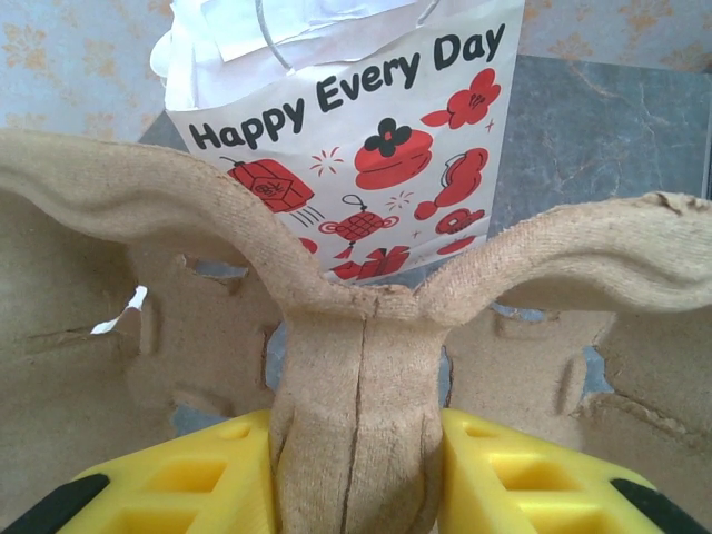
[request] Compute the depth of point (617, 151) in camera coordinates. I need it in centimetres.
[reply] Roughly 48.7 cm.
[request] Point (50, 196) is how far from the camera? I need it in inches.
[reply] Roughly 3.0 in.
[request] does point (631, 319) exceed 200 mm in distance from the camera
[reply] No.
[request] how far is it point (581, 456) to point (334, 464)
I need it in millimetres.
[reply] Roughly 40 mm.
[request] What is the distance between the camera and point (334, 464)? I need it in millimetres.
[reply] Roughly 71 mm.
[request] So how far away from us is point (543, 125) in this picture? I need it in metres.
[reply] Roughly 0.525 m.
